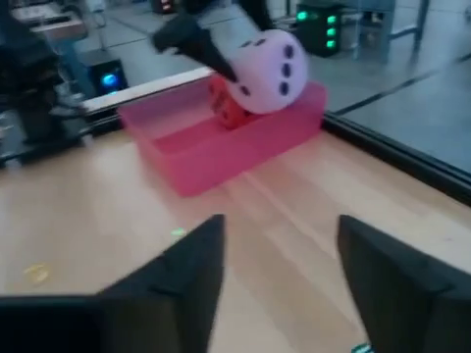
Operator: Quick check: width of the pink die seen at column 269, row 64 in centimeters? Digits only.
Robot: 10.6
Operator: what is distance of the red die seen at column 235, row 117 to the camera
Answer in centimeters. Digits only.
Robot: 46.5
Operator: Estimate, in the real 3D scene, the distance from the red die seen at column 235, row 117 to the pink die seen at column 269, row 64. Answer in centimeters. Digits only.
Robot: 10.9
